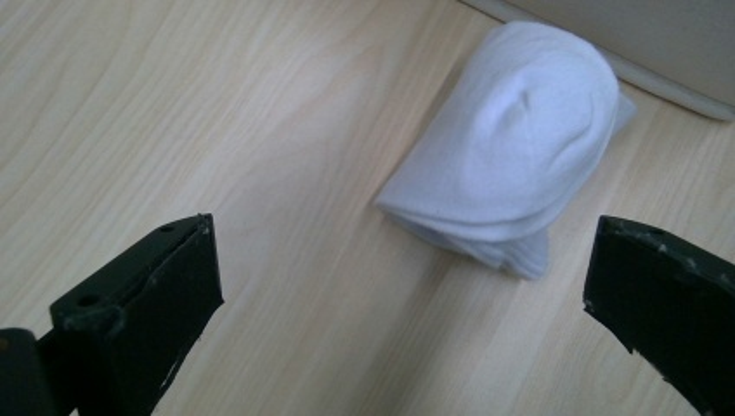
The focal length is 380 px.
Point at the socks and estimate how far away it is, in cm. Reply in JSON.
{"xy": [510, 144], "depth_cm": 12.4}
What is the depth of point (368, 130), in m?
0.182
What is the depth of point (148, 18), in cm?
20.0
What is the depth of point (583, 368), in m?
0.157
